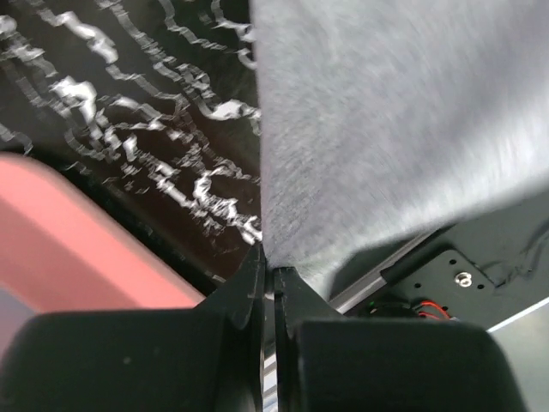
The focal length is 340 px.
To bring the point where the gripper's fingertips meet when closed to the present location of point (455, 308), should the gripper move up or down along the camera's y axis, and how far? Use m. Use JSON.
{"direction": "down", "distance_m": 0.082}

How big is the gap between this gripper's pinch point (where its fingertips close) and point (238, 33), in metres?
0.191

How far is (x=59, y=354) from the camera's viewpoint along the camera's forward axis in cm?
3.1

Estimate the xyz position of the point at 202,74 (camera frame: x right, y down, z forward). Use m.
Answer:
(-0.060, -0.112, 0.275)

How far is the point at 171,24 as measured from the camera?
0.262m

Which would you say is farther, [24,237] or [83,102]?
[24,237]

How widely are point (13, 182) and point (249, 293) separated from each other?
346mm

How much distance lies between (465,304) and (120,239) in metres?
0.353

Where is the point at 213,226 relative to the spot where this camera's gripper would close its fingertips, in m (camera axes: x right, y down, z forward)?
(-0.062, -0.002, 0.194)

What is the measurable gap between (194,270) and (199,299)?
0.987 feet

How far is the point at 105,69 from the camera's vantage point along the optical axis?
0.939 feet

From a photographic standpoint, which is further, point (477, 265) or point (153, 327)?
point (477, 265)

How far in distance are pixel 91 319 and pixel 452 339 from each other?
0.036m

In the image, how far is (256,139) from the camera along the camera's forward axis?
29.3cm

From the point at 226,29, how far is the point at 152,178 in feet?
0.508

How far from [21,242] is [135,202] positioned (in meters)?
0.136

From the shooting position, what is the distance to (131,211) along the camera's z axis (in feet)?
1.150

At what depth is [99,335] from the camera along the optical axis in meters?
0.032

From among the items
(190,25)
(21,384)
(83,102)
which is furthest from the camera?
(83,102)

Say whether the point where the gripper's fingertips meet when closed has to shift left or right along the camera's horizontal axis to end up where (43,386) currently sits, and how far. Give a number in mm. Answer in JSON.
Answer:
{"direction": "left", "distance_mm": 19}

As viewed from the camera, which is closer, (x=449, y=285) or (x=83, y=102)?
(x=83, y=102)

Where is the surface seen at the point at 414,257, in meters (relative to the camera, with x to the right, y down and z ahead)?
(0.135, 0.047, 0.323)

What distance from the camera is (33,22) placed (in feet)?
0.913

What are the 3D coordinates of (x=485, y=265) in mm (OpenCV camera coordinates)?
(196, 53, 310)

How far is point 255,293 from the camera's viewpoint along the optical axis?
8.7 cm

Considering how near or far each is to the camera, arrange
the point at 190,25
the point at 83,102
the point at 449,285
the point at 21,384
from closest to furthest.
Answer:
the point at 21,384
the point at 190,25
the point at 83,102
the point at 449,285

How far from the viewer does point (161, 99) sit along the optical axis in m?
0.290
